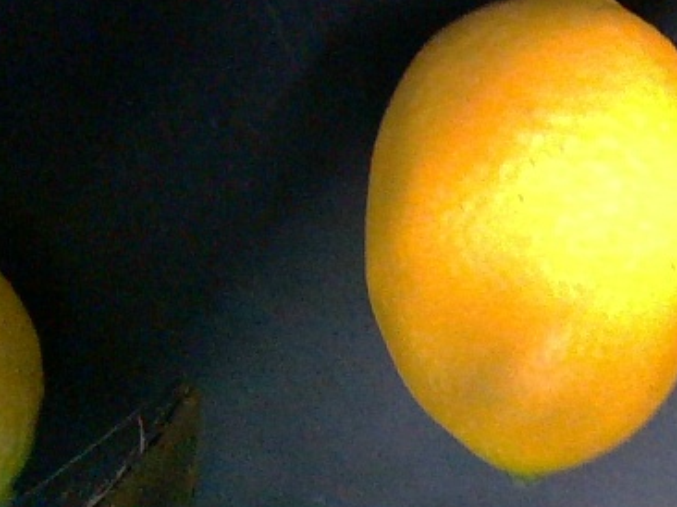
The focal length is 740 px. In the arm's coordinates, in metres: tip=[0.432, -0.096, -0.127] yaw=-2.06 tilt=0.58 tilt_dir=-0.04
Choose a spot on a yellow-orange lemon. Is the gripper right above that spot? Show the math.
Yellow-orange lemon: pixel (542, 221)
Going straight down, the gripper lands at: (510, 398)
Offset right in the image ≈ 0.004 m
Offset up in the image ≈ 0.026 m
Image right, in the arm's axes = (cos(yaw), sin(yaw)) = (cos(-2.06), sin(-2.06)) = (-0.470, -0.883)
Image up, in the arm's axes = (-sin(yaw), cos(yaw)) = (0.883, -0.470)
Move = offset right · image right + offset up · image up = 0.004 · (-0.470, -0.883) + 0.026 · (0.883, -0.470) = (0.021, -0.016) m
Target = tip + move = (0.432, -0.096) + (0.021, -0.016) = (0.453, -0.112) m
Distance to move = √(0.021² + (-0.016)²) = 0.026 m
Lined up (within 0.02 m)? 0.026 ≥ 0.02, so no
